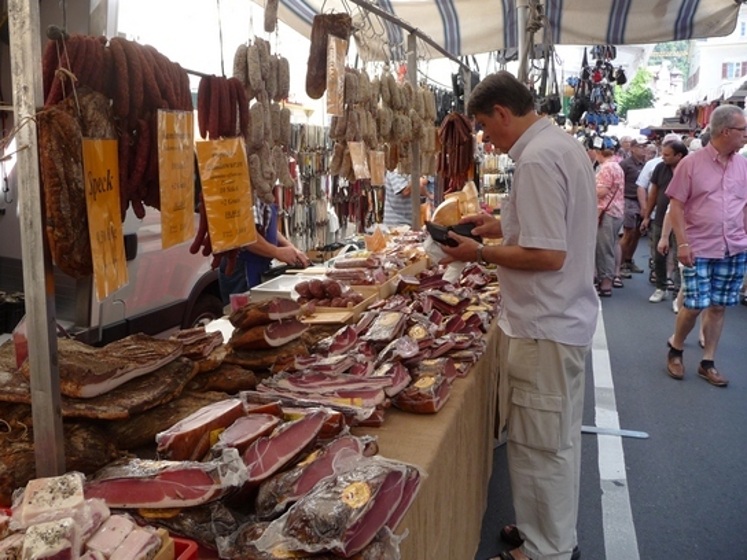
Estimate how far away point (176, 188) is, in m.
1.534
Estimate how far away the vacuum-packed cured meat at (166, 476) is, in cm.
121.0
